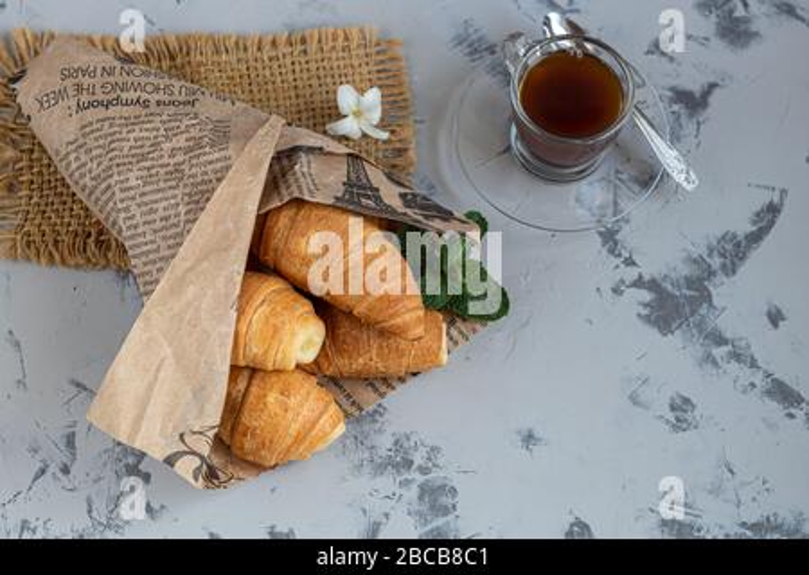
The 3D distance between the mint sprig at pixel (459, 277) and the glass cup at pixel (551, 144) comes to 4.1 in.
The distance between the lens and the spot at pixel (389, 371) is 42.8 in.
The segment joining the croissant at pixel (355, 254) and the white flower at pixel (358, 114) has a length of 5.2 in.
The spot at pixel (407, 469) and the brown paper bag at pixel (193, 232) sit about 8.6 in from each other.
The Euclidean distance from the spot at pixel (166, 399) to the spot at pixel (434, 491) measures 7.7 in.
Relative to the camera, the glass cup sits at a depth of 43.0 in.
